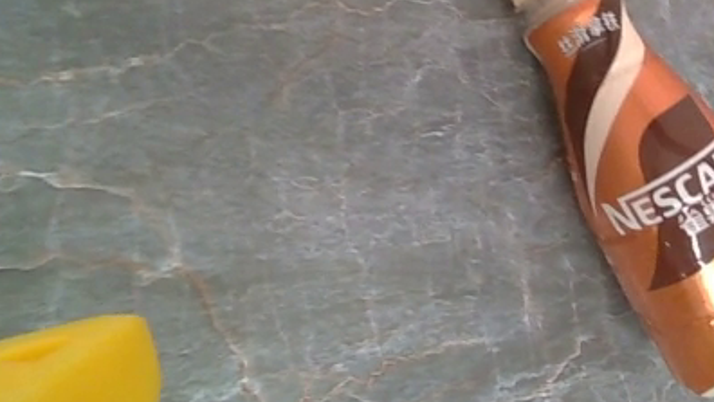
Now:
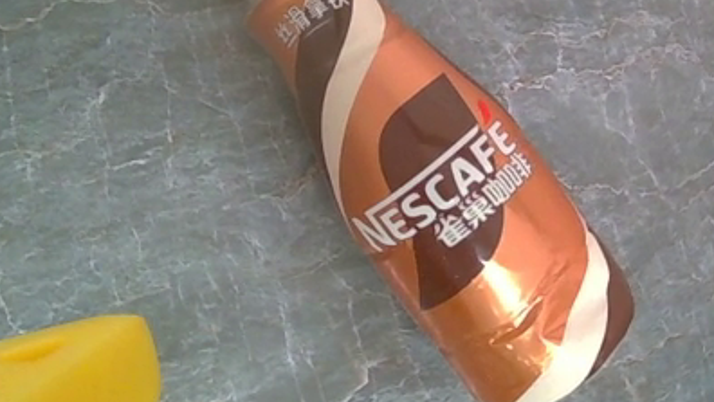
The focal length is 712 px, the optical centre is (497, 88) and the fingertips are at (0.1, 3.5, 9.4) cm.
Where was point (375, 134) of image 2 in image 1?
[636, 135]
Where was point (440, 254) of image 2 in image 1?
[681, 241]
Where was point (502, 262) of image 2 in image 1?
out of view
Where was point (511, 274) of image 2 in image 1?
out of view
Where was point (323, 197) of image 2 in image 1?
[560, 189]
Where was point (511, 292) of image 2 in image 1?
out of view
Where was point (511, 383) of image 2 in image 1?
out of view
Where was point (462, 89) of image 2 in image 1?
[704, 109]
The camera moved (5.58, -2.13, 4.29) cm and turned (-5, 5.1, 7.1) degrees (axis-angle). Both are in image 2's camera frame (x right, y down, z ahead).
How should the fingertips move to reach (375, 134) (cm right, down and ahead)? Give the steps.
Same point in image 1: (636, 135)
Lens distortion: small
With the camera's turn undone = (636, 135) rotated by (5, -5.1, -7.1) degrees = (572, 59)
Disparity in x = 572 - 375 = 197 px
Pixels from centre = 572 - 497 = 75 px
Depth = (focal length * move right - pixels from centre * move ahead) / disparity = (712 * 5.58 - 75 * 4.29) / 197 = (3972.96 - 321.75) / 197 = 3651.21 / 197 = 18.5 cm
Right of the camera = (x - centre x) * depth / focal length = (375 - 497) * 18.5 / 712 = -3.2 cm
Down from the camera = (y - centre y) * depth / focal length = (134 - 88) * 18.5 / 712 = 1.2 cm
From the fingertips = (right, down, depth) - fingertips = (-3.2, 1.2, 18.5) - (0.1, 3.5, 9.4) = (-3.3, -2.3, 9.1) cm
Between the fingers? no
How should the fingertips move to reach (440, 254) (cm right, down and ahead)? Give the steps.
Same point in image 1: (681, 241)
Lens distortion: small
With the camera's turn undone = (681, 241) rotated by (5, -5.1, -7.1) degrees = (626, 156)
Disparity in x = 626 - 440 = 186 px
Pixels from centre = 626 - 497 = 129 px
Depth = (focal length * move right - pixels from centre * move ahead) / disparity = (712 * 5.58 - 129 * 4.29) / 186 = (3972.96 - 553.41) / 186 = 3419.55 / 186 = 18.4 cm
Right of the camera = (x - centre x) * depth / focal length = (440 - 497) * 18.4 / 712 = -1.5 cm
Down from the camera = (y - centre y) * depth / focal length = (254 - 88) * 18.4 / 712 = 4.3 cm
From the fingertips = (right, down, depth) - fingertips = (-1.5, 4.3, 18.4) - (0.1, 3.5, 9.4) = (-1.6, 0.8, 9.0) cm
Between the fingers? no
